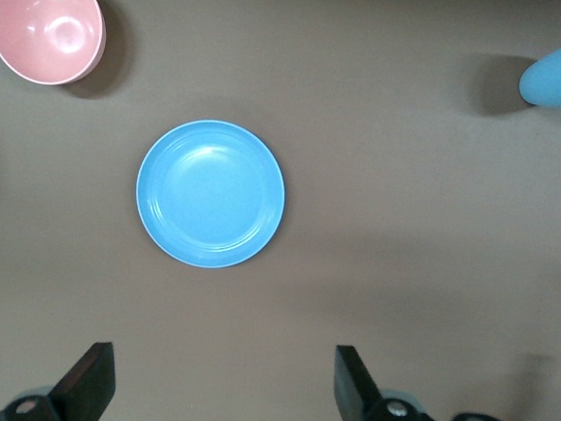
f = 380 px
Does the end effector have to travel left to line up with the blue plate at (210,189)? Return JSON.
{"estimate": true}
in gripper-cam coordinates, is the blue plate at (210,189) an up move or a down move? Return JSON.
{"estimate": "up"}
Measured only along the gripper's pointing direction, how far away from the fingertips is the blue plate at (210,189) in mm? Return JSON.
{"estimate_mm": 367}
